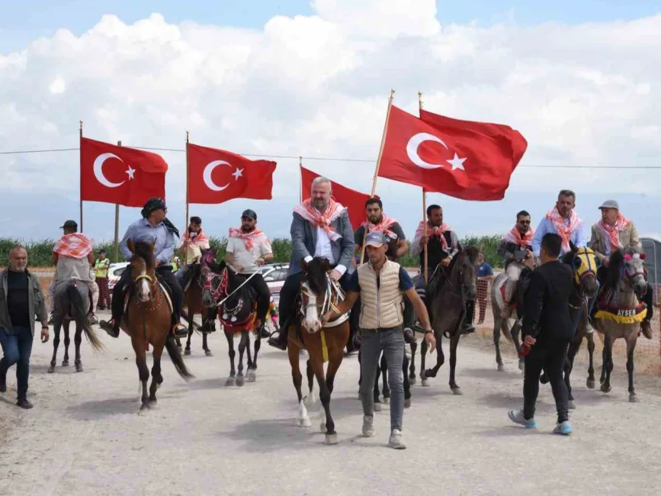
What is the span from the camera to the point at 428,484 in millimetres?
7560

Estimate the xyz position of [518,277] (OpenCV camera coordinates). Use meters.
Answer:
(2.88, 0.45, 13.41)

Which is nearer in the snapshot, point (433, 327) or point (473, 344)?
point (433, 327)

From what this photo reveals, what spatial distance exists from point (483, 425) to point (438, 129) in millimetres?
5144

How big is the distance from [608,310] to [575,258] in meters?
1.39

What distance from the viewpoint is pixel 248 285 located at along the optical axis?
1421cm

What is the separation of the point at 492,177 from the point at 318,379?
5466 millimetres

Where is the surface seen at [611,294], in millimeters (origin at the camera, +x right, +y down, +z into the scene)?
(4065, 667, 12625)

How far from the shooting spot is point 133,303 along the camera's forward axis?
39.3 ft

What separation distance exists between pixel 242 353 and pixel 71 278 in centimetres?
336

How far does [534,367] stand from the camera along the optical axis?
983 centimetres

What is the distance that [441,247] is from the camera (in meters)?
13.5

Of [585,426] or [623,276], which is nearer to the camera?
[585,426]

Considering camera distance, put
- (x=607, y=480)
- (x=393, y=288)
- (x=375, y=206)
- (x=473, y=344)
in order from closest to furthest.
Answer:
(x=607, y=480)
(x=393, y=288)
(x=375, y=206)
(x=473, y=344)

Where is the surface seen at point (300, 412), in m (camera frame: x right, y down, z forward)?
(-0.35, 1.92, 10.33)

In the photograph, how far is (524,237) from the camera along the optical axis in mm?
14447

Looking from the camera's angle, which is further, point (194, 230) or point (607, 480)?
point (194, 230)

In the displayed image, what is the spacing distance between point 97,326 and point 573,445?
17.8 metres

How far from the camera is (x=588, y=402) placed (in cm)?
1210

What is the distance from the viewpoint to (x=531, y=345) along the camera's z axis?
968cm

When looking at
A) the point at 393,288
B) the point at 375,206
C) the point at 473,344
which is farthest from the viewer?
the point at 473,344

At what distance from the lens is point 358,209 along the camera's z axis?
21.9m

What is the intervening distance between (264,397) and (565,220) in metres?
4.99
